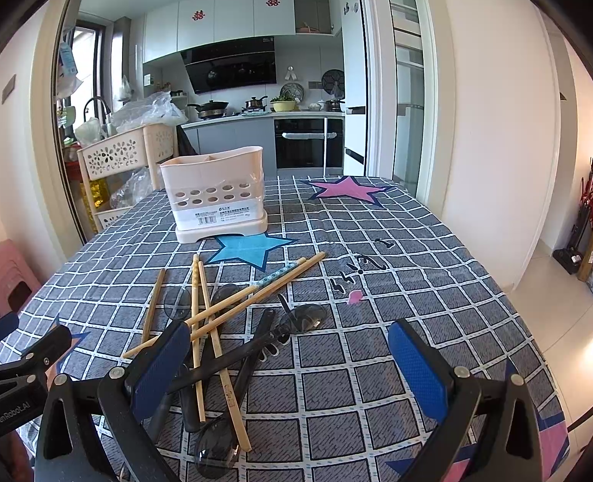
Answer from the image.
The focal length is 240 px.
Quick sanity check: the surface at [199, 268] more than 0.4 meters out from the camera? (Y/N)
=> N
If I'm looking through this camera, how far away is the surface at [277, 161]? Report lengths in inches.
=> ~79.1 inches
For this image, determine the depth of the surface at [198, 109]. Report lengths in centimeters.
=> ~186.5 centimeters
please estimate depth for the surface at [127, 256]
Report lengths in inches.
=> ~12.7 inches
